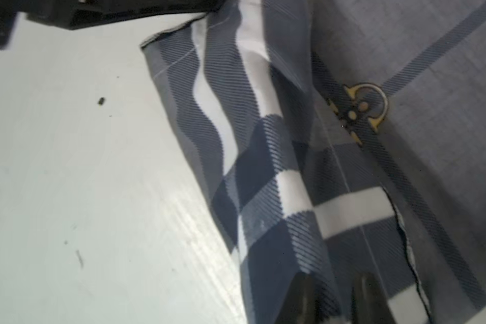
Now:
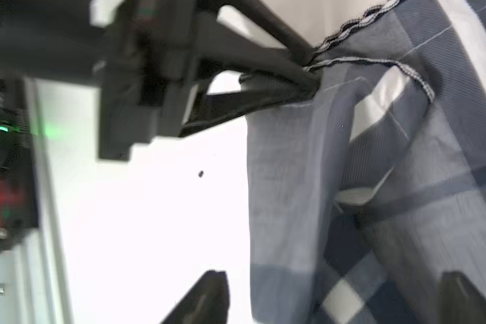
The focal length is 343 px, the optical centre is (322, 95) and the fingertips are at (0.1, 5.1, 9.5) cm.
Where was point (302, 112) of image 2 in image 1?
[222, 13]
